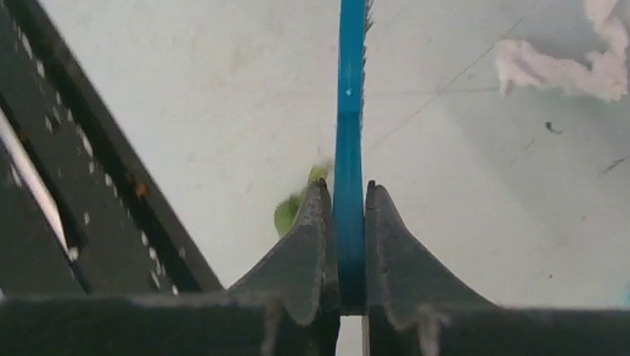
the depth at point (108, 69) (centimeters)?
42.0 centimeters.
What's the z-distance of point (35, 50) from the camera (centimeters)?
43.9 centimeters.
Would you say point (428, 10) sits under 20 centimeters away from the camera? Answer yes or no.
No.
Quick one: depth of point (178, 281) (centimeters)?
40.0 centimeters.
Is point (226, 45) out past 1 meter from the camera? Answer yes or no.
No.
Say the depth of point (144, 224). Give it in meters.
0.410 meters.
